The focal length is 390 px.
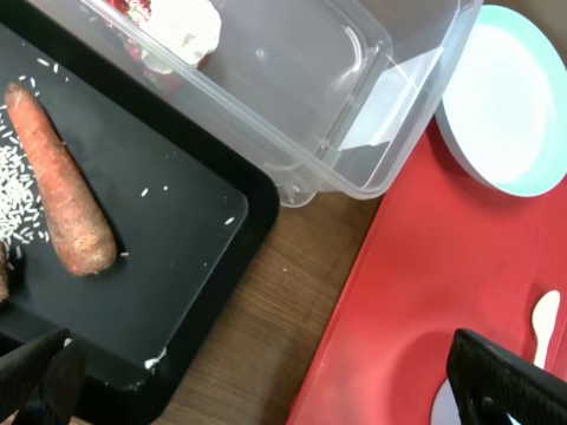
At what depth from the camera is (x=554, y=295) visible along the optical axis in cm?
41.7

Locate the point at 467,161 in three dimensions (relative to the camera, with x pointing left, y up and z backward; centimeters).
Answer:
(-16.6, 4.6, -35.3)

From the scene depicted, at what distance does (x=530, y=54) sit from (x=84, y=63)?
0.418 meters

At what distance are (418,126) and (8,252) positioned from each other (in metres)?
0.268

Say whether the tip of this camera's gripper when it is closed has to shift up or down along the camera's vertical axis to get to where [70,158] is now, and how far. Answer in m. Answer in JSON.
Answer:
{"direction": "up", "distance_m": 0.068}

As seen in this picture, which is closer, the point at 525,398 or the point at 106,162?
the point at 525,398

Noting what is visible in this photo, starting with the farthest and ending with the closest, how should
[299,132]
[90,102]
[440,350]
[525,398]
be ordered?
[440,350]
[299,132]
[90,102]
[525,398]

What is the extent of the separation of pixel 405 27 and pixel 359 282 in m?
0.216

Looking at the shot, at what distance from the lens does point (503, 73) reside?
397 millimetres

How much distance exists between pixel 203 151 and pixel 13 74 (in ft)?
0.432

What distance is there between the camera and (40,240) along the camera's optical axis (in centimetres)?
24.2

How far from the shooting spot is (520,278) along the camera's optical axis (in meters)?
0.414

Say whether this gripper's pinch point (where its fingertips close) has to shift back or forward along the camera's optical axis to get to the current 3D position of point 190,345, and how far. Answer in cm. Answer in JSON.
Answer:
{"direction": "forward", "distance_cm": 16.0}

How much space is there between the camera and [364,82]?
0.338 m

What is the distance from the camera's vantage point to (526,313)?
415 mm

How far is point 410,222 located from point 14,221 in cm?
31.6

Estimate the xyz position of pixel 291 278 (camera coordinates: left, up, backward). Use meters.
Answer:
(-0.006, -0.054, -0.314)

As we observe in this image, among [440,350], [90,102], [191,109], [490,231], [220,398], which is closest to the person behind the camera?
[191,109]

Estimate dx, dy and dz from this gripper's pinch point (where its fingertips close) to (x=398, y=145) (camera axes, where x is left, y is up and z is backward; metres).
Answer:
(-0.075, 0.074, -0.140)

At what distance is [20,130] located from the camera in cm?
22.7

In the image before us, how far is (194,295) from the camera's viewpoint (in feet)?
0.922

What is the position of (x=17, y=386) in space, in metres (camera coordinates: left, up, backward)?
(0.051, -0.033, -0.070)

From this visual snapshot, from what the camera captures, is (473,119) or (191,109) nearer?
(191,109)

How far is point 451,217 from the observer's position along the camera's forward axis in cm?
38.0

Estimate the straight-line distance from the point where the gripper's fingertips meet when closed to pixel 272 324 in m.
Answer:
0.219

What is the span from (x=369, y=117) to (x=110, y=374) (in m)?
0.261

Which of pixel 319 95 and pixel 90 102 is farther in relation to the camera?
pixel 319 95
